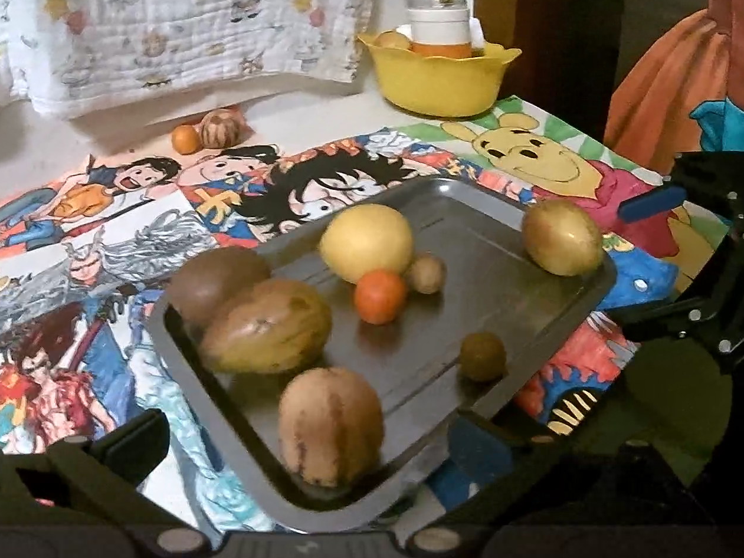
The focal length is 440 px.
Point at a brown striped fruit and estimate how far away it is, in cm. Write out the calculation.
Pixel: (328, 410)
Opposite edges: (279, 429), (384, 425)
Apparent size = √((384 − 279)² + (429 − 425)²) = 105 px
Actual size ≈ 4.5 cm
Distance from the camera = focal length × actual size ÷ apparent size = 440 × 4.5 ÷ 105 = 18.9 cm
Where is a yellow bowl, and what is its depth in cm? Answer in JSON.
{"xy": [437, 85], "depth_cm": 47.6}
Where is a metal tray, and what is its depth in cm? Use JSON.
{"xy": [496, 290], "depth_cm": 29.0}
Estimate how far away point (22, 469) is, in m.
0.077
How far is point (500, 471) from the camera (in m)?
0.099
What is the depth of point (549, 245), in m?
0.267
